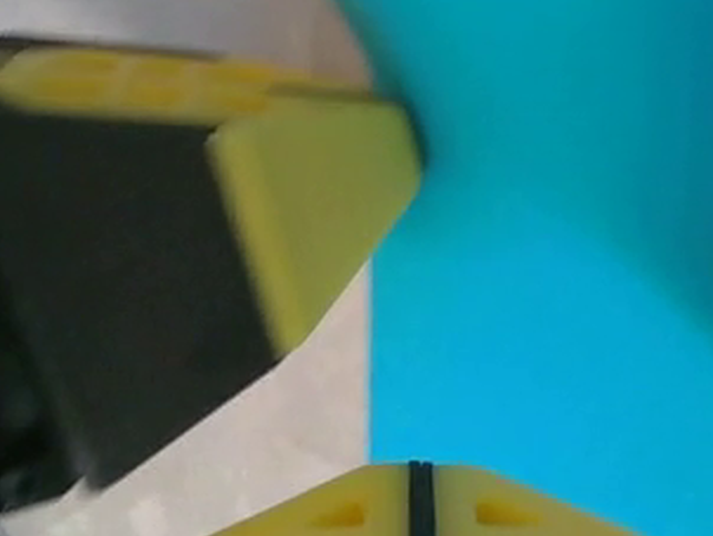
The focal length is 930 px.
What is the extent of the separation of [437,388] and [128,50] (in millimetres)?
80

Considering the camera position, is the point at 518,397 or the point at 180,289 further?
the point at 518,397

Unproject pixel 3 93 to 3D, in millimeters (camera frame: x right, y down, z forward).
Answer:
(-47, -24, 125)

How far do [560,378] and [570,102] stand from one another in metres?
0.044

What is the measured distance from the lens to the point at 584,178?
130 mm

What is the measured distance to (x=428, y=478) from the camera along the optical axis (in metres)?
0.087

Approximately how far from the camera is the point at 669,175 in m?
0.119

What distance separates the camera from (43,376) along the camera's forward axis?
0.130 meters

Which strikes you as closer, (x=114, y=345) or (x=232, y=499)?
(x=114, y=345)

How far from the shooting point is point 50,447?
0.465ft

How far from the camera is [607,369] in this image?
137 millimetres

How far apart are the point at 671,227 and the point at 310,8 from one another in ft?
0.257

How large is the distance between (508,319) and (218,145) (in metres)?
0.057

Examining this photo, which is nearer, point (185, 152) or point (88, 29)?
point (185, 152)

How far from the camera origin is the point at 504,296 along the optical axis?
14.9 cm

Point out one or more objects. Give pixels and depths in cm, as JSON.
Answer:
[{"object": "paper", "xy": [610, 24], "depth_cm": 11.9}]

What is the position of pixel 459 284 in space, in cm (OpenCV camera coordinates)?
(1.7, 0.3, 15.6)

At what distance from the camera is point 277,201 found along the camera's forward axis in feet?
0.417
